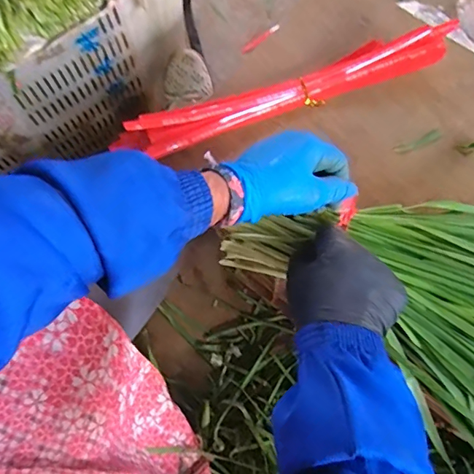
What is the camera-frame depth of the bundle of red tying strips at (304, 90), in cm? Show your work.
Opposite edges: (111, 149), (445, 42)
Physical span across the view ~ 38.9 cm
Span in pixels = sqrt((445 - 111)**2 + (149 - 42)**2) = 351 px
Focal length ~ 480 px
Depth = focal length * physical span / span in pixels = 480 * 38.9 / 351 = 53.2 cm
